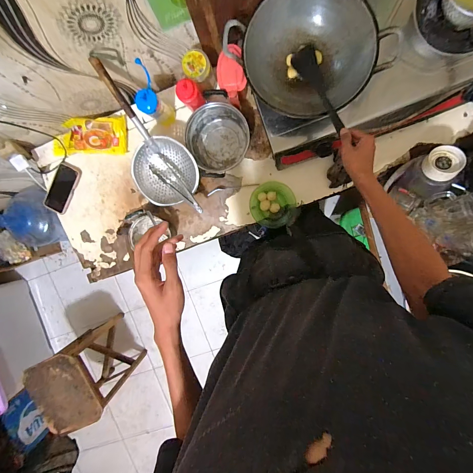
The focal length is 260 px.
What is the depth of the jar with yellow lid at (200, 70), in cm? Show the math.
Edges: (190, 50), (208, 89)
Physical size ≈ 12.6 cm
Size in pixels = √((208 - 190)² + (89 - 50)²) = 43 px
Distance from the camera = focal length × physical size / size in pixels = 260 × 12.6 / 43 = 76.2 cm
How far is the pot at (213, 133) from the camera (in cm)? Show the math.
Edges: (217, 101), (217, 174)
Physical size ≈ 23.2 cm
Size in pixels = 174 - 101 = 73 px
Distance from the camera = focal length × physical size / size in pixels = 260 × 23.2 / 73 = 82.6 cm
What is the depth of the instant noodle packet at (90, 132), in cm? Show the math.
Edges: (53, 141), (127, 140)
Physical size ≈ 25.4 cm
Size in pixels = √((127 - 53)² + (141 - 140)²) = 74 px
Distance from the camera = focal length × physical size / size in pixels = 260 × 25.4 / 74 = 89.2 cm
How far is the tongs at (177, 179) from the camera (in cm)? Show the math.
Edges: (150, 164), (202, 212)
Physical size ≈ 22.6 cm
Size in pixels = √((202 - 150)² + (212 - 164)²) = 71 px
Distance from the camera = focal length × physical size / size in pixels = 260 × 22.6 / 71 = 82.8 cm
